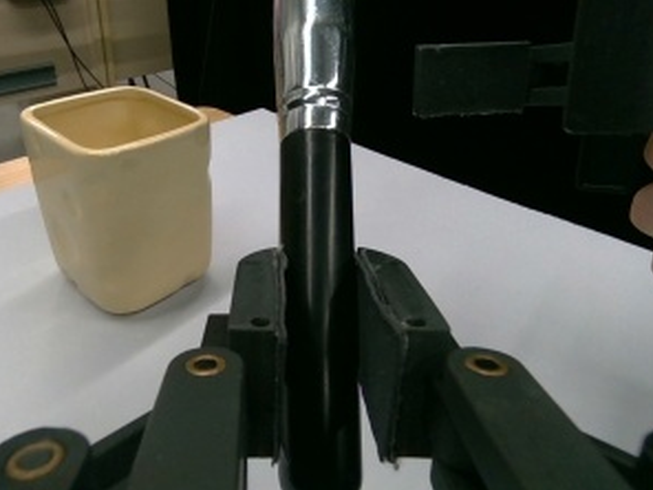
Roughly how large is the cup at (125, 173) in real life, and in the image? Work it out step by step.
True span ≈ 13.2 cm
Endpoints: (105, 90), (156, 300)
Span in the image = √((156 − 105)² + (300 − 90)²) = 216 px
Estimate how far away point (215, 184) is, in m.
0.437
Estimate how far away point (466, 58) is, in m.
0.165
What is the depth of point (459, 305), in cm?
31.9
